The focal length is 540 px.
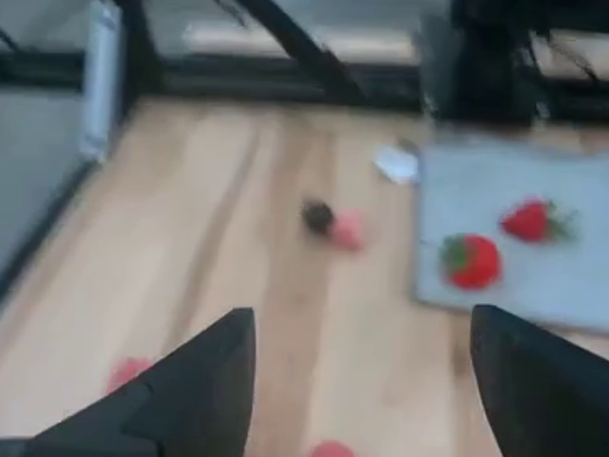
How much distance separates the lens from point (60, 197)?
18.74 inches

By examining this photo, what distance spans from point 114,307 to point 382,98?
0.328 metres

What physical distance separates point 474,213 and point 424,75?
198 mm

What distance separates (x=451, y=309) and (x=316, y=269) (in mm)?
103

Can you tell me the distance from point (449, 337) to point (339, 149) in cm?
22.1

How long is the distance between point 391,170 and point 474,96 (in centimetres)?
12.5

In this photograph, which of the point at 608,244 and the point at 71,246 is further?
the point at 71,246

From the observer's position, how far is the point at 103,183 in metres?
0.487

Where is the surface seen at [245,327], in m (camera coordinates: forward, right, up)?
(0.095, -0.010, -0.017)

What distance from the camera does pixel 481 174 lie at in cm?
46.3

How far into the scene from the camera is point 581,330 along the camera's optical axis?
35.9cm

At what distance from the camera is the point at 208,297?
1.288 feet

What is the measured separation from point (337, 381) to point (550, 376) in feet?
0.909

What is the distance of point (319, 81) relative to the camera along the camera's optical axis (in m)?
0.555

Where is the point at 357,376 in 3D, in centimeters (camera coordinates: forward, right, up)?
(34.3, 3.4, -9.5)

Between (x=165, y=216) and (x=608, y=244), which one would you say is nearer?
(x=608, y=244)

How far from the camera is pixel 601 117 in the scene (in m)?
0.524

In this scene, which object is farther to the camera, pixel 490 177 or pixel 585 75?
pixel 585 75

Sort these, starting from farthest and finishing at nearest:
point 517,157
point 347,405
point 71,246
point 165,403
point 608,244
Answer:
point 517,157
point 71,246
point 608,244
point 347,405
point 165,403

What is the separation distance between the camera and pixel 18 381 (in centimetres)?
34.9

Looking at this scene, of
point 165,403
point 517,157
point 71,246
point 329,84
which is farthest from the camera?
point 329,84

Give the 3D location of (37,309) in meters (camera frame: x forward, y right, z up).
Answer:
(0.389, -0.193, -0.059)

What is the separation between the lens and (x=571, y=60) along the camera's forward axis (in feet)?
1.909
